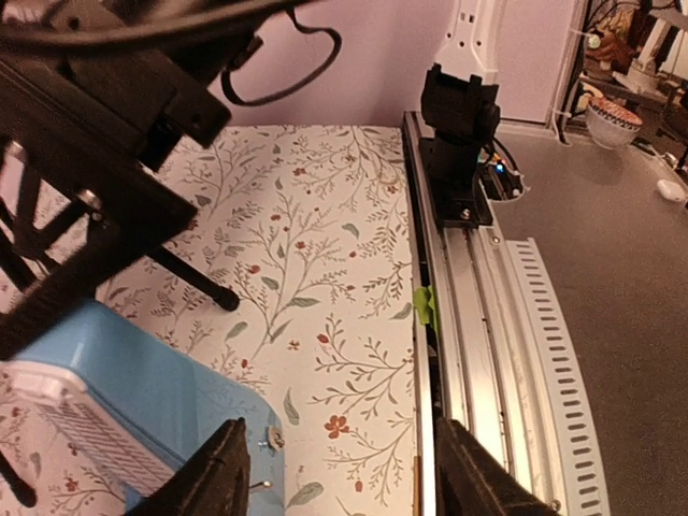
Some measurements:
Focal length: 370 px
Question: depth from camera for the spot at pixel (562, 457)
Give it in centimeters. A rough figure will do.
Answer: 22 cm

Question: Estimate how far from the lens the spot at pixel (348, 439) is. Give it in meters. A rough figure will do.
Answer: 0.25 m

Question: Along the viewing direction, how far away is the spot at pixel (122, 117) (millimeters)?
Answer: 77 mm

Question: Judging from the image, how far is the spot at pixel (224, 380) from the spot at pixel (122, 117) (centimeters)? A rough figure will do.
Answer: 14 cm

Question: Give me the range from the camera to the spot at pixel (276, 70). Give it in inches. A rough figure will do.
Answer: 22 in

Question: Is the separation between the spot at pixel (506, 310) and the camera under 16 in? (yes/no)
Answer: yes

